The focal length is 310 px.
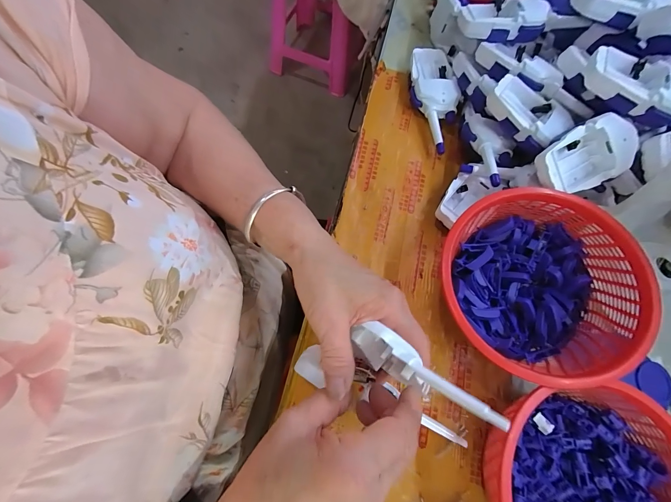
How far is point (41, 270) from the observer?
0.14 metres

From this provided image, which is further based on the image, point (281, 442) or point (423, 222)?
point (423, 222)

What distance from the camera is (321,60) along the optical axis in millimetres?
1275

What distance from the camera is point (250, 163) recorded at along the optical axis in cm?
28.9

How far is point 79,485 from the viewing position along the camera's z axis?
0.486 feet

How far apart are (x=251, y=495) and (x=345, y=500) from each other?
0.05 meters

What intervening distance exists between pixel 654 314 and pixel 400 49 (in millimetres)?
480

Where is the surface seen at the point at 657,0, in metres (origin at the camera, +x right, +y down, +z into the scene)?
(0.340, -0.265, 0.325)

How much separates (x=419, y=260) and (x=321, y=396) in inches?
8.10

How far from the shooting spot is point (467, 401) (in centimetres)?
17.4

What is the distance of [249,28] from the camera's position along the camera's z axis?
1.26 m

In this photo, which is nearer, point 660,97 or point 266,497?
point 266,497

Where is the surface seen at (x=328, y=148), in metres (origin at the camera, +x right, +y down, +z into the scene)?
(-0.026, -0.394, 1.182)

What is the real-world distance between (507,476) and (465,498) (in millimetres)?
66

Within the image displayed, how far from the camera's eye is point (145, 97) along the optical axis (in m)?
0.24

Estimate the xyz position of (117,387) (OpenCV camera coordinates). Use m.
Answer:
(-0.122, 0.076, 0.172)

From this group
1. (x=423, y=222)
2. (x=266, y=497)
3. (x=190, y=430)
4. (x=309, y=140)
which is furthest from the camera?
(x=309, y=140)

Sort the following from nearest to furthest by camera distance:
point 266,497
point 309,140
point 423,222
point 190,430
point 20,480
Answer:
1. point 20,480
2. point 266,497
3. point 190,430
4. point 423,222
5. point 309,140

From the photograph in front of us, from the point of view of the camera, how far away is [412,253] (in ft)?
1.21

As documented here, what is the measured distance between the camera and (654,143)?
310mm

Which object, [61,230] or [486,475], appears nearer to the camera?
[61,230]

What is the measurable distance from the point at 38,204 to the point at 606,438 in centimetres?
45.4

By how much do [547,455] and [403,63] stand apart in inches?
21.25
